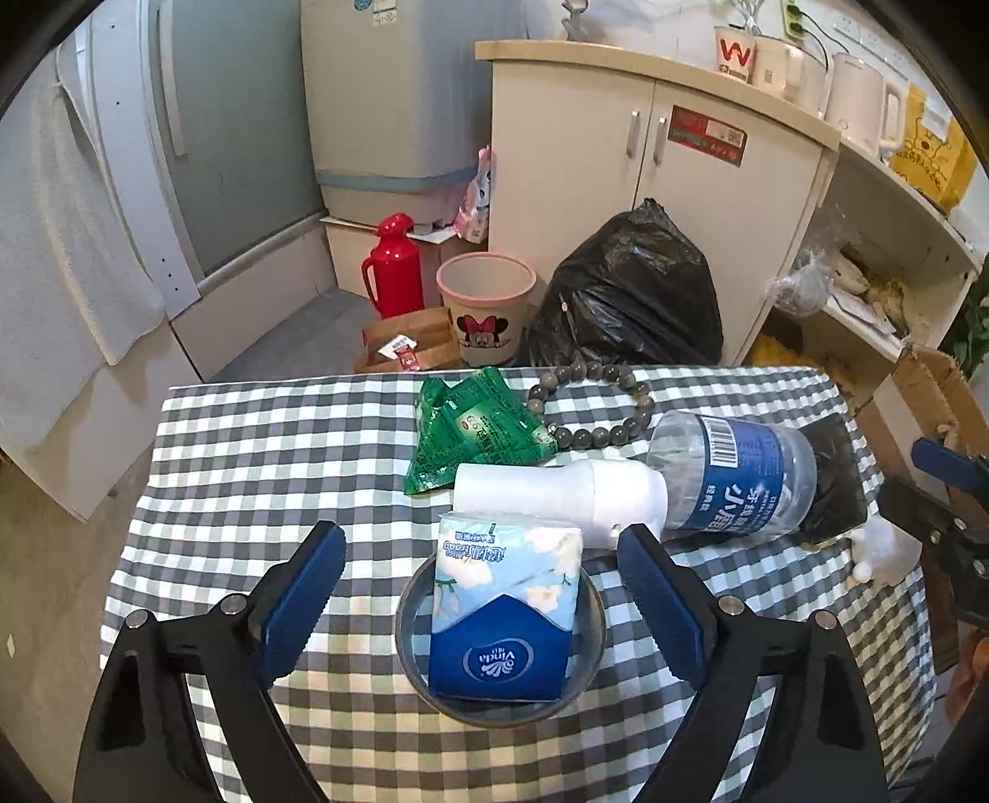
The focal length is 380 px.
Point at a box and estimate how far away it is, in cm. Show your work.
Location: (437, 349)
Edge pixels: (364, 343), (454, 337)
Span in pixels = √((454 − 364)² + (343 − 337)²) = 90 px
Actual span ≈ 17.0 cm
Depth = focal length × actual span / span in pixels = 380 × 17.0 / 90 = 71.8 cm
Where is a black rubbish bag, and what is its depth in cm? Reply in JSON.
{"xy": [633, 296], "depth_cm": 64.6}
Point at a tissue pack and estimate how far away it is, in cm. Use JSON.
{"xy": [506, 575], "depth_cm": 12.4}
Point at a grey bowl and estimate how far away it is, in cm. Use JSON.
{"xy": [413, 617], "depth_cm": 14.6}
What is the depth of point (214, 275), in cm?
82.0
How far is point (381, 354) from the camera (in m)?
0.660
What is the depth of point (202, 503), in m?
0.180
